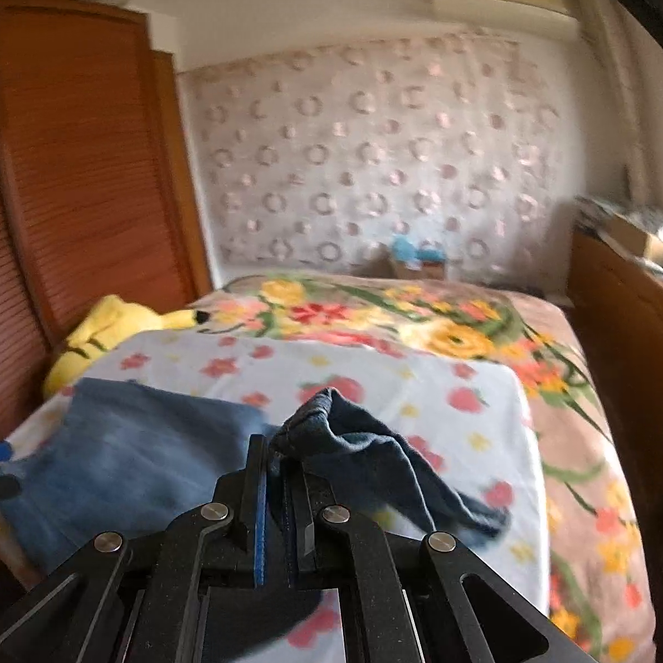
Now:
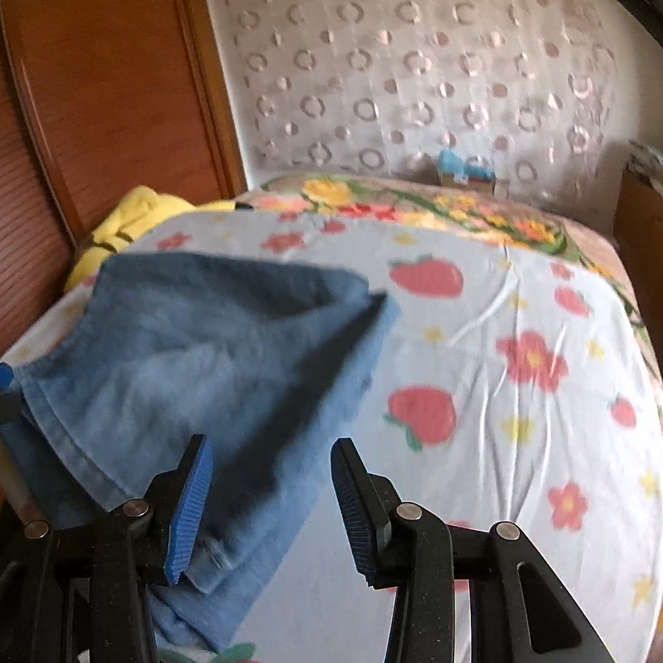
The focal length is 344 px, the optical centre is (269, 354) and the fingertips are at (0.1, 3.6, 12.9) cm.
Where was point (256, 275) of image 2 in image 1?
[186, 409]
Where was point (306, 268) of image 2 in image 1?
[225, 403]
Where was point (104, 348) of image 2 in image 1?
[79, 455]
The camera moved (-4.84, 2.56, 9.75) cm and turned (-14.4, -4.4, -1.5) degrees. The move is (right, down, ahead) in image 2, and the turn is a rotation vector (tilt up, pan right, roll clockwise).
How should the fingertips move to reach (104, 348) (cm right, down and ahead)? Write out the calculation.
Match in image 1: (79, 455)
Lens distortion: too large to triangulate
Depth ≈ 25.6 cm
Right of the camera ≈ -13.3 cm
Down from the camera ≈ -0.5 cm
From the fingertips = (right, down, depth) - fingertips = (-13.3, -0.5, 25.6) - (0.1, 3.6, 12.9) = (-13.4, -4.1, 12.7) cm
Would closing now pinch that exact spot? no
